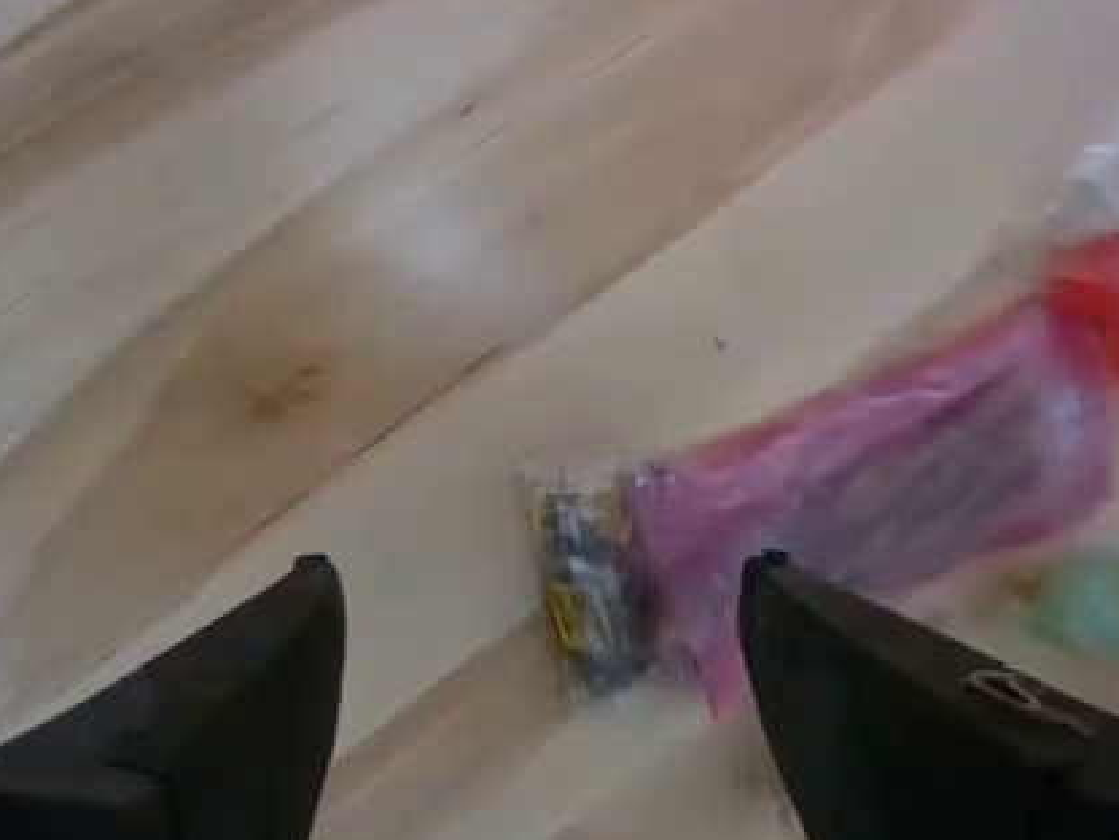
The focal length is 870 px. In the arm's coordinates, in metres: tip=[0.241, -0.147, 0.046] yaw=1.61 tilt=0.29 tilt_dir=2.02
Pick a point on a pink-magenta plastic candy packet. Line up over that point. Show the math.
Pink-magenta plastic candy packet: pixel (934, 464)
Going straight down, the gripper lands at: (439, 472)
Error right in the picture ≈ 0.112 m
Error up in the picture ≈ -0.006 m
Picture right, in the arm's axes = (cos(yaw), sin(yaw)) = (cos(1.61), sin(1.61)) = (-0.039, 0.999)
Picture up, in the arm's axes = (-sin(yaw), cos(yaw)) = (-0.999, -0.039)
Move = error right × picture right + error up × picture up = 0.112 × (-0.039, 0.999) + (-0.006) × (-0.999, -0.039) = (0.002, 0.112) m
Target = tip + move = (0.241, -0.147) + (0.002, 0.112) = (0.243, -0.035) m
Length of the move = √(0.002² + 0.112²) = 0.112 m
Lined up to begin with (within 0.02 m)? 0.112 ≥ 0.02, so no
